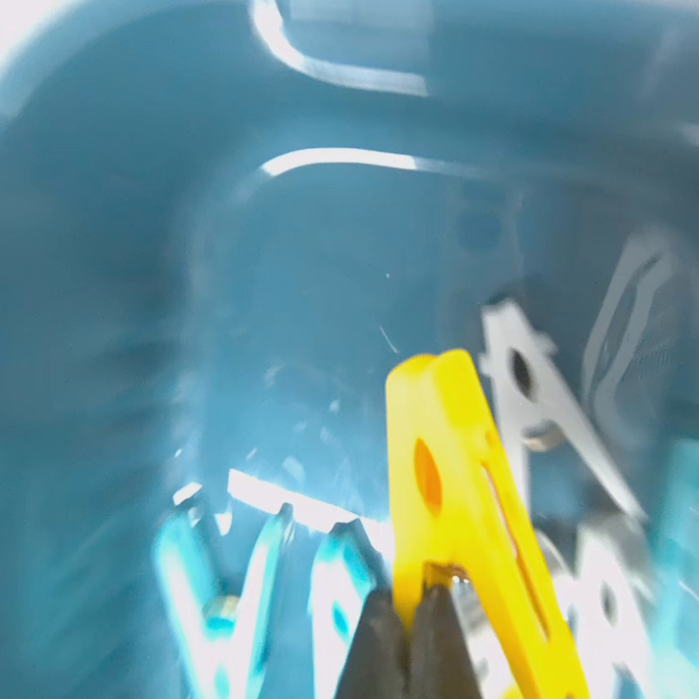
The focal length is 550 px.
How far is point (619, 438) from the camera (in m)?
0.136
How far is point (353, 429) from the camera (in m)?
0.145
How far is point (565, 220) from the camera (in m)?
0.132
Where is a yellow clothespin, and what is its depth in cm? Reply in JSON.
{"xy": [460, 518], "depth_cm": 8.0}
